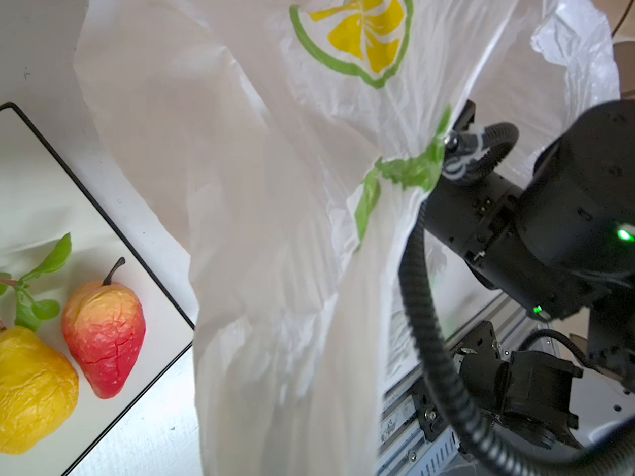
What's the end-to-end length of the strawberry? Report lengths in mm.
I make the strawberry about 68 mm.

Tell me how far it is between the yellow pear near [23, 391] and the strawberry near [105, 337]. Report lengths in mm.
They're about 46 mm apart.

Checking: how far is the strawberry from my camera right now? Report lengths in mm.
Close to 220 mm.

